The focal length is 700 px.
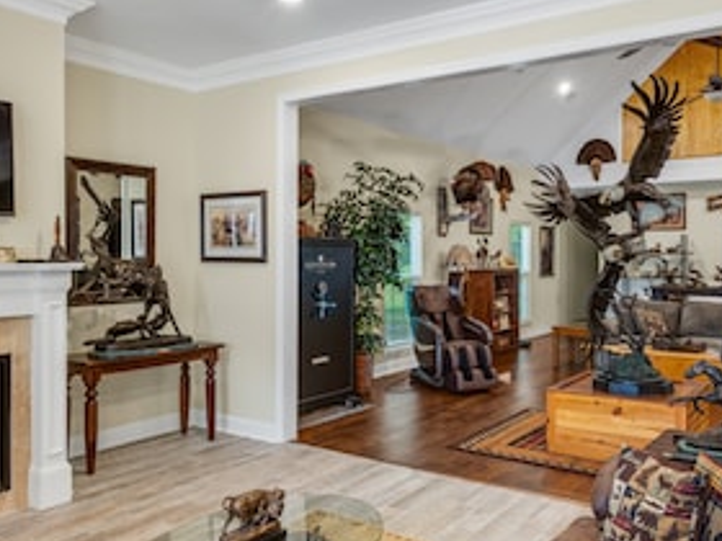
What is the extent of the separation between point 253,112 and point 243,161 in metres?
0.37

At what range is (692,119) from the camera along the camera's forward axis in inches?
390

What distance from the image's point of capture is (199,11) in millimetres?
4112

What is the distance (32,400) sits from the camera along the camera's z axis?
149 inches

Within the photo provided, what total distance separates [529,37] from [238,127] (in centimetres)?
232

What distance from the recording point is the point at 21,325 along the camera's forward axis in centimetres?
376

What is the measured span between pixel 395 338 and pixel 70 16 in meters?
5.08

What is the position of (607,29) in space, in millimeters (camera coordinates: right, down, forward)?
(1284, -1261, 3629)

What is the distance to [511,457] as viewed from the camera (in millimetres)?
4696

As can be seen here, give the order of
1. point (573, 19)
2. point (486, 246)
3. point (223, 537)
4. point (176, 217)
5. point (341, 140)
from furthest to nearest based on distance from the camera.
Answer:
1. point (486, 246)
2. point (341, 140)
3. point (176, 217)
4. point (573, 19)
5. point (223, 537)

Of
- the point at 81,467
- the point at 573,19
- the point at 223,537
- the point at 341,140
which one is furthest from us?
the point at 341,140

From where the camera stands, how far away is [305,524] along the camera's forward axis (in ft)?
8.70

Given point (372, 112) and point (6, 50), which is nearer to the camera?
point (6, 50)

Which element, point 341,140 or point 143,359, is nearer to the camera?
point 143,359

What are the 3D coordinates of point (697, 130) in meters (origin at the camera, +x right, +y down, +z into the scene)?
(4.77, -2.00, 9.89)

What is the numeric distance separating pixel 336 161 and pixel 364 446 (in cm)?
312

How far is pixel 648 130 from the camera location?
4.23 m

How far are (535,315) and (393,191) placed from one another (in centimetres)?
460

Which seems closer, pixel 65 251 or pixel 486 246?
pixel 65 251

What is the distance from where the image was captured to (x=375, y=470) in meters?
4.47

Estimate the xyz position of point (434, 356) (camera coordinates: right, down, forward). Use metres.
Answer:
(0.75, 0.86, 7.13)

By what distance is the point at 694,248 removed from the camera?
1040cm

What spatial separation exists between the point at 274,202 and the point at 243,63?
1060 millimetres
